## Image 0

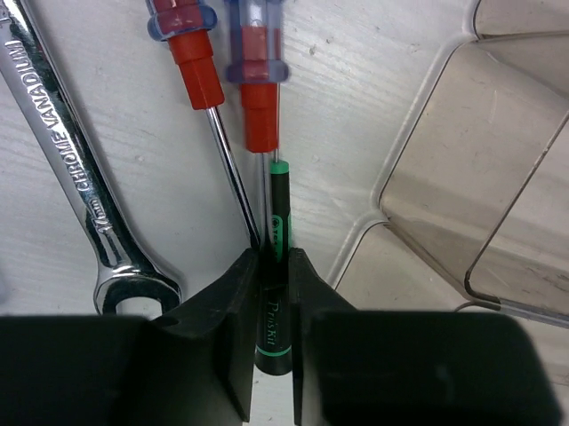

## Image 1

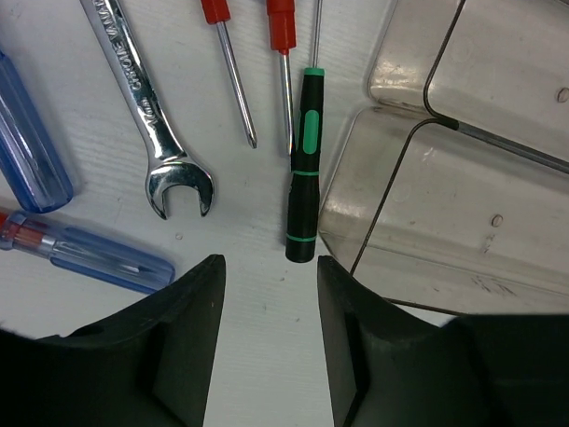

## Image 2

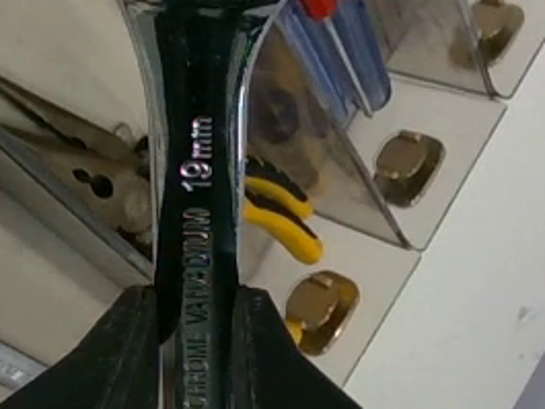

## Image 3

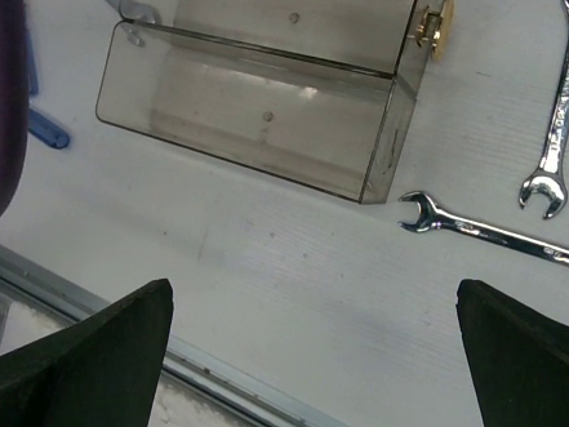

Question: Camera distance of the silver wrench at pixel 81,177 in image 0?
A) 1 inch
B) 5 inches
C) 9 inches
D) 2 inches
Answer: B

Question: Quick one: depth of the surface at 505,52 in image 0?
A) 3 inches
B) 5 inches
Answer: B

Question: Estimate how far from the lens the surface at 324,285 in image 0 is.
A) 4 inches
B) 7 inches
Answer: A

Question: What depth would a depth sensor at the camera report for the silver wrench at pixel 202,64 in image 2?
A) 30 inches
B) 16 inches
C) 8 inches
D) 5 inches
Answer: D

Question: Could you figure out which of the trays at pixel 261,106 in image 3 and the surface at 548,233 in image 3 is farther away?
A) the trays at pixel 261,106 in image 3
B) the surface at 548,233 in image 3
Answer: A

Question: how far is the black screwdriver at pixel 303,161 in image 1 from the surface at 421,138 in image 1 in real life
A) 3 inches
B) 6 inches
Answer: A

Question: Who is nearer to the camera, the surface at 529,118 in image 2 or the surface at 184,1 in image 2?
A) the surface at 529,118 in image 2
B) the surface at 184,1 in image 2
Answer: B

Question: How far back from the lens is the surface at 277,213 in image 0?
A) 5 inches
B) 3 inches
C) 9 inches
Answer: A

